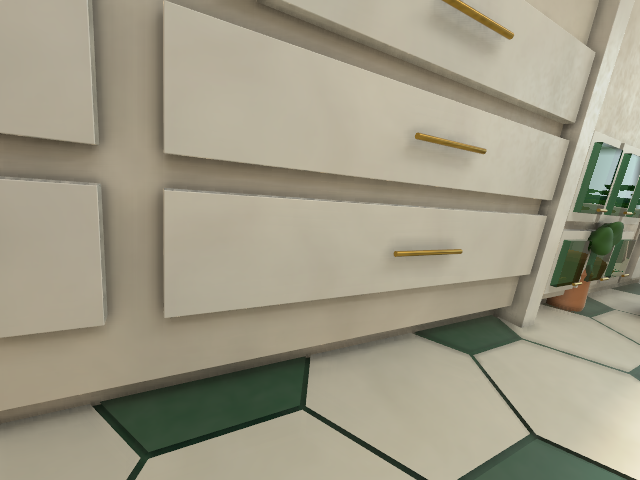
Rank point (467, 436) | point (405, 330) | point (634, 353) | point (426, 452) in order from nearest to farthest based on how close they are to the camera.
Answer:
point (426, 452) → point (467, 436) → point (405, 330) → point (634, 353)

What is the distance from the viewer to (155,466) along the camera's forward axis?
1.663ft

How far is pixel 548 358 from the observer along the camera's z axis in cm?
100.7

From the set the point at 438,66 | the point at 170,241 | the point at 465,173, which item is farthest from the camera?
the point at 465,173

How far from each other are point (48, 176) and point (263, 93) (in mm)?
365

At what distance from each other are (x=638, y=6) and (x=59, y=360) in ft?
6.911

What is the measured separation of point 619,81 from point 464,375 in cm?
136.7

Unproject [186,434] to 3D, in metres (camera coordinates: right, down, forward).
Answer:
(-0.261, 0.381, 0.572)

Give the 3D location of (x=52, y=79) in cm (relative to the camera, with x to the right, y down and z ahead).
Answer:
(-36.4, -21.9, 39.8)

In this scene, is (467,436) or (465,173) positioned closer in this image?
(467,436)

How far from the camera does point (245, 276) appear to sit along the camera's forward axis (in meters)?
0.604

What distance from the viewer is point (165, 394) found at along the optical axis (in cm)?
66.1

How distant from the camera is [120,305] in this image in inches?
21.25

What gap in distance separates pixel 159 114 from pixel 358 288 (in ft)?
1.867

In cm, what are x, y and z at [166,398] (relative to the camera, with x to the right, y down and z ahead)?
(-34.1, 35.3, 65.0)

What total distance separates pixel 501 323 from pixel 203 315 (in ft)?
3.941

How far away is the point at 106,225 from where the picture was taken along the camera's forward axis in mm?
498

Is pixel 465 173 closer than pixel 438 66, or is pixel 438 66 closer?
pixel 438 66

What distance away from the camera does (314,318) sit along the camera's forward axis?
2.502 ft

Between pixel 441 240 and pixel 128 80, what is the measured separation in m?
0.820

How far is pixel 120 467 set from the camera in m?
0.499

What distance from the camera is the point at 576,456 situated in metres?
0.640

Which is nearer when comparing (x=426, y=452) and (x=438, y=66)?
(x=426, y=452)
